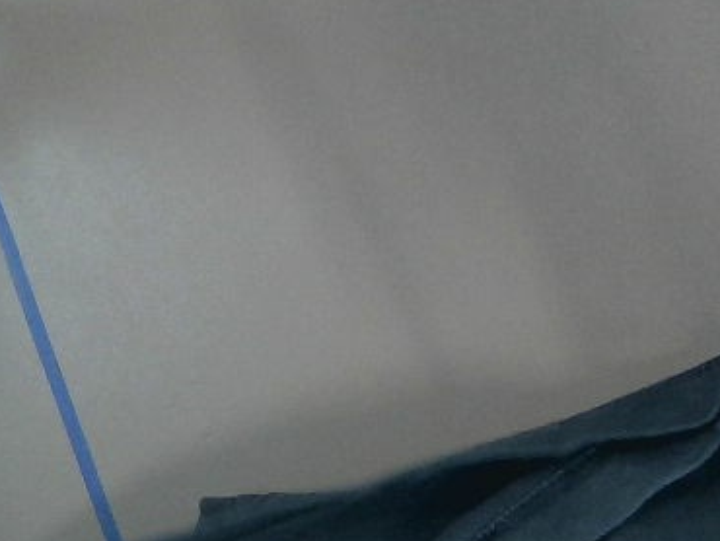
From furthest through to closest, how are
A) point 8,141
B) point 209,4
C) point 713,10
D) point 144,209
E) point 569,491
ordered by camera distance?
1. point 8,141
2. point 144,209
3. point 209,4
4. point 569,491
5. point 713,10

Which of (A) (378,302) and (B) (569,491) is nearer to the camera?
(B) (569,491)

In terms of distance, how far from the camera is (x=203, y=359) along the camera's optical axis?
0.360m

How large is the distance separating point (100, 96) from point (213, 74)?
6.1 cm

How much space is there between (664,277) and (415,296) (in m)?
0.085

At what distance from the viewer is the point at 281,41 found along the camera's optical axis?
0.331 metres

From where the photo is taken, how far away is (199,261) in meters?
0.359

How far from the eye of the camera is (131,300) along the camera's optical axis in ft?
1.250

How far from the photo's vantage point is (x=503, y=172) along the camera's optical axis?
11.18 inches

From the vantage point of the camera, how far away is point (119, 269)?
0.384 meters

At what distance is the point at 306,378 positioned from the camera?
331mm

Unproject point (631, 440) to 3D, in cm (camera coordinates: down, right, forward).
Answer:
(5.0, 8.0, 25.7)

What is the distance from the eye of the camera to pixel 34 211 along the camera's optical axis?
1.352ft

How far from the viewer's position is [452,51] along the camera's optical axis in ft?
0.959

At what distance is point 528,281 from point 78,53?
0.218 m

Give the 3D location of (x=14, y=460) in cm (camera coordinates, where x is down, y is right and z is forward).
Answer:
(8.9, -16.0, 43.2)

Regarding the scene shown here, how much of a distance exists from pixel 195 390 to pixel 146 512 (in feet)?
0.205

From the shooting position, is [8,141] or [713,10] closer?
[713,10]

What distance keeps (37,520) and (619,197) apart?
309 millimetres

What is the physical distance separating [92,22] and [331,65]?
120 millimetres

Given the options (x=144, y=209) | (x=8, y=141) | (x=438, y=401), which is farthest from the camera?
(x=8, y=141)

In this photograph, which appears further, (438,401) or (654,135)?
(438,401)

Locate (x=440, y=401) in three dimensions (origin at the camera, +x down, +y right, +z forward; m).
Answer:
(0.044, 0.027, 0.300)
